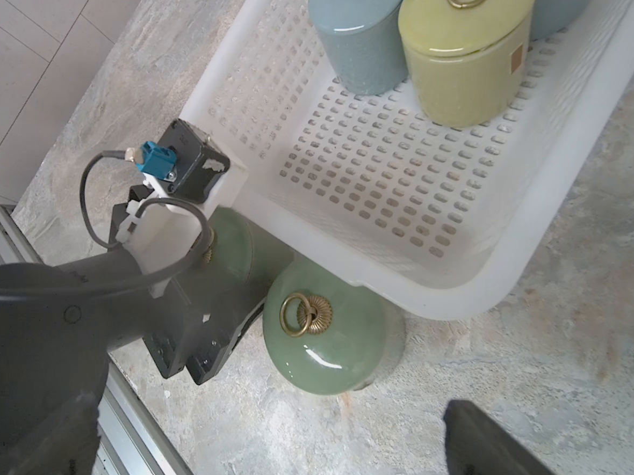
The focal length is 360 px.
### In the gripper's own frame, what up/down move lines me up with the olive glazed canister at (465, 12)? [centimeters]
The TCP, moving up or down in the gripper frame to center on the olive glazed canister at (465, 12), needs to go 9cm up.

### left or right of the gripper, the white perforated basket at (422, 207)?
It's right for the white perforated basket at (422, 207).

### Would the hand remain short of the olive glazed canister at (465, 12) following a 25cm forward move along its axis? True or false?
False.

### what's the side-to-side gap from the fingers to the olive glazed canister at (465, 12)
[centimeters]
12cm to the right.

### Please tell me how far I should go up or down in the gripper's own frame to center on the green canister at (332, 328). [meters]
For the arm to point straight at the green canister at (332, 328), its up/down shift in gripper coordinates is 0.07m down.

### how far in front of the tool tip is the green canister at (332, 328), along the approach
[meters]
0.10m or so.

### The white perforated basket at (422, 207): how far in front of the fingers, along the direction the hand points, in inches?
Approximately 8in.

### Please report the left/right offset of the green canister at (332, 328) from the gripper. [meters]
0.04m to the right, roughly.

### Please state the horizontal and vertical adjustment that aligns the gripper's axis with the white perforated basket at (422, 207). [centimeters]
Move the gripper 12cm to the right and 5cm down.

